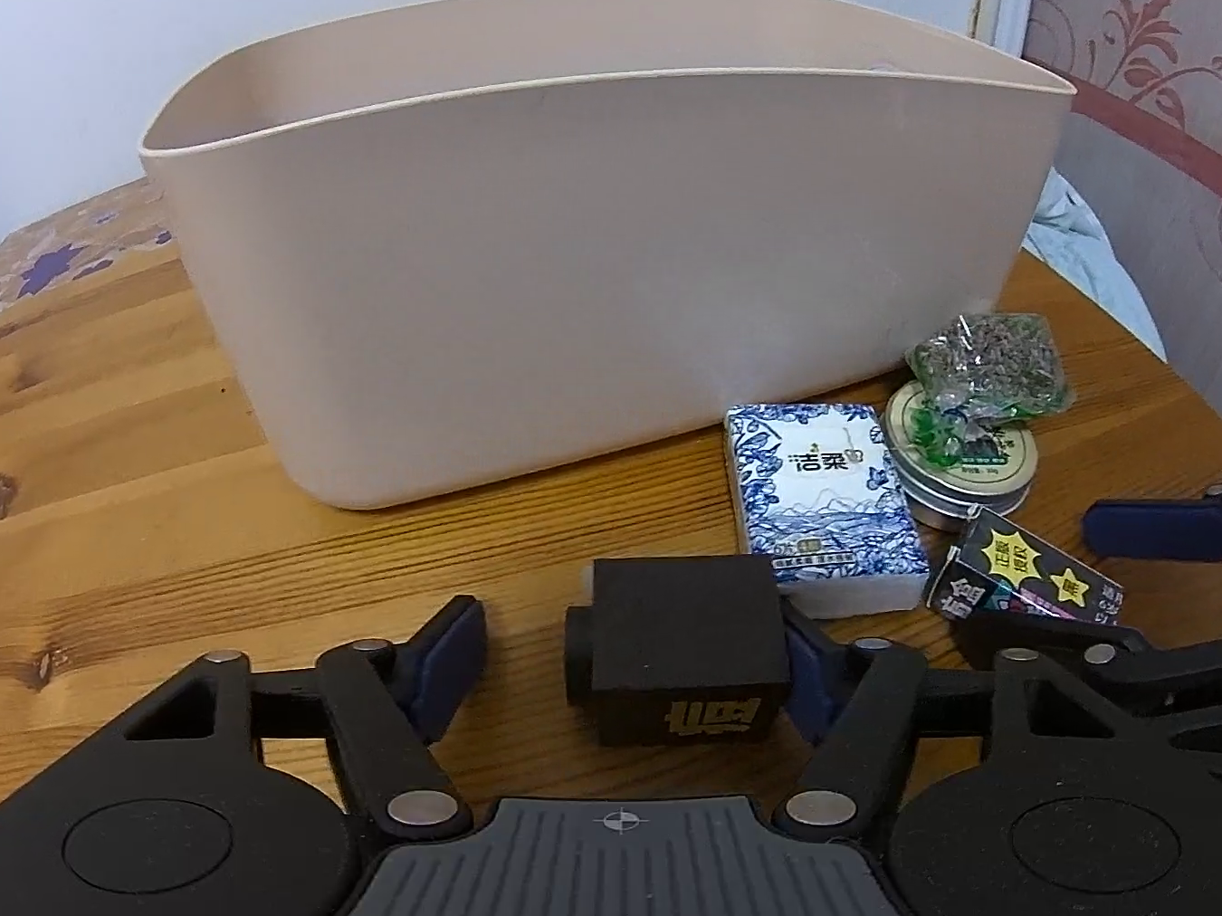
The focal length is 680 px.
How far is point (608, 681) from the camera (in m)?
0.117
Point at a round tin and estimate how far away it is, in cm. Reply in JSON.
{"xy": [969, 472], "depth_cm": 17.7}
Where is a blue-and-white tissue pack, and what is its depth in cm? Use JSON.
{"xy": [816, 500], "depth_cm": 16.9}
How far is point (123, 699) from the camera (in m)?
0.141
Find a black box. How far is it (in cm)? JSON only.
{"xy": [678, 654], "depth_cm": 12.1}
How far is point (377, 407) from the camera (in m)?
0.155
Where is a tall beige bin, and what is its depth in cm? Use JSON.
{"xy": [588, 236], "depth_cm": 13.9}
